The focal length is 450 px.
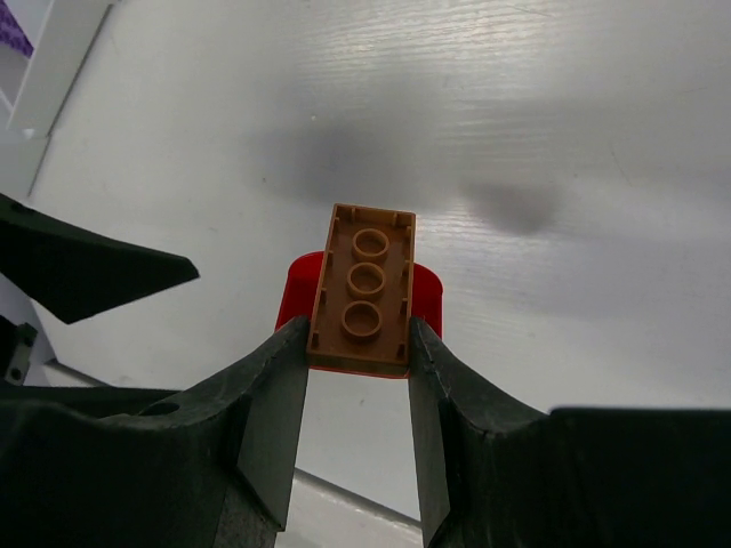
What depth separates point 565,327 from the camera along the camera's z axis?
23.7cm

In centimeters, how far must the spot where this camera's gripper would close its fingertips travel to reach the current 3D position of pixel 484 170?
12.1

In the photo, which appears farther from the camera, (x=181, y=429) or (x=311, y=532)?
(x=311, y=532)

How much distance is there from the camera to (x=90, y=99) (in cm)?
36.9

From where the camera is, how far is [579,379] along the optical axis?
0.245 meters

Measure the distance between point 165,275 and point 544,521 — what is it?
23.0 centimetres

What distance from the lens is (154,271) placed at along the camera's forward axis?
0.227m

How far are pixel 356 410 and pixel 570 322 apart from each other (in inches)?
7.25

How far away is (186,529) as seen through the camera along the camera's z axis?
6.0cm

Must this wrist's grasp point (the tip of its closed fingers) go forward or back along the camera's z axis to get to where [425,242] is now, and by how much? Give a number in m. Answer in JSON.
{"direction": "forward", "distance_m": 0.111}

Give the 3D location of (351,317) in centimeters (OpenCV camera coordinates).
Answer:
(-0.8, 1.5, 14.8)

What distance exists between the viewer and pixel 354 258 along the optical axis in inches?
6.40

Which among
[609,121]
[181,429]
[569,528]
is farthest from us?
[609,121]

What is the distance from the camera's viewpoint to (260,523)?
0.286 feet

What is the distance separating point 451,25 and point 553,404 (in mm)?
211

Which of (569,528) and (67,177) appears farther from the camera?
(67,177)

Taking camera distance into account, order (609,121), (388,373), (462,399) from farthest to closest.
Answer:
(609,121) > (388,373) > (462,399)

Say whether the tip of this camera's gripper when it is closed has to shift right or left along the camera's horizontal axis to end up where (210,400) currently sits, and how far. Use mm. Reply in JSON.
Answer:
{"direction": "left", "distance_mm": 24}

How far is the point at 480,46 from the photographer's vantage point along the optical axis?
0.205 metres

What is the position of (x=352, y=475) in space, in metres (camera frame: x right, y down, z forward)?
(-0.019, 0.178, 0.389)

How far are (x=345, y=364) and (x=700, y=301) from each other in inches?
6.61

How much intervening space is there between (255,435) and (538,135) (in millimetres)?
185

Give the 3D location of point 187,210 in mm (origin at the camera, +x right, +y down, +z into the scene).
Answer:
(-151, -49, 360)

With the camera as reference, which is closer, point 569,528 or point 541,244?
point 569,528

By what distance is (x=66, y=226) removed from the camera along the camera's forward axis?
0.691ft

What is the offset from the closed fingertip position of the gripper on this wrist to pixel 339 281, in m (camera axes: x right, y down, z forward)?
(-0.007, -0.015, 0.007)
